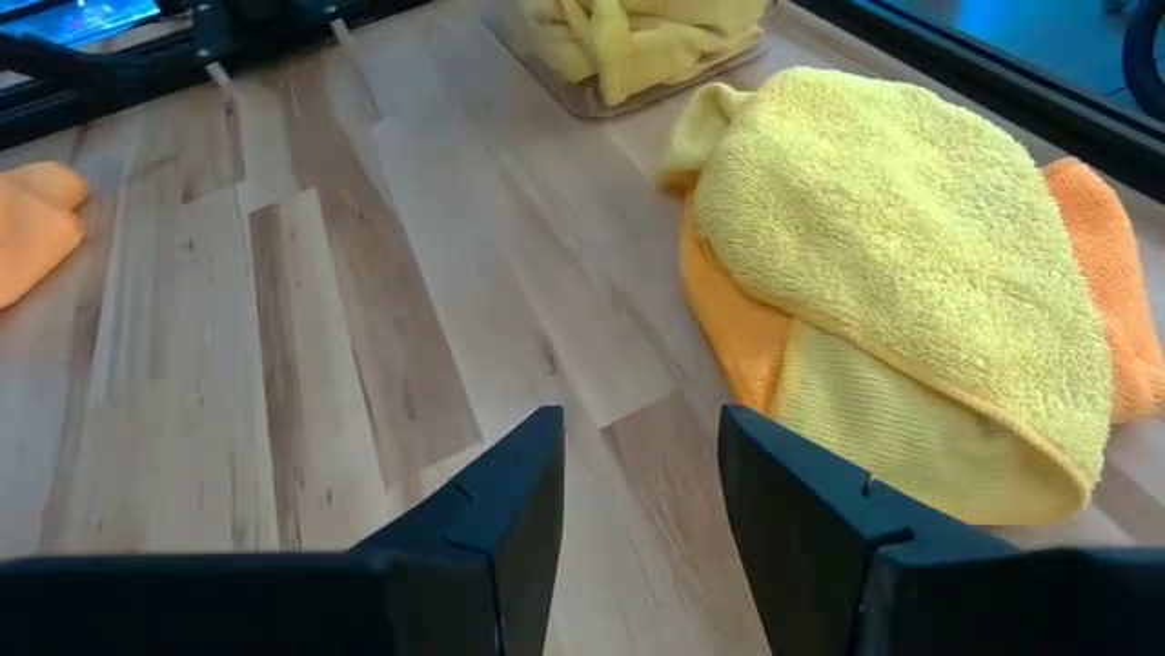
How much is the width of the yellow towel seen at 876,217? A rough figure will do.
about 114 millimetres
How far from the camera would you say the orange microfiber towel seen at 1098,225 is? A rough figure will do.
about 236 millimetres
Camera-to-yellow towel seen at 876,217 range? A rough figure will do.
about 226 millimetres
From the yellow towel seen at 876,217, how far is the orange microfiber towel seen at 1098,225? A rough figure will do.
about 96 millimetres
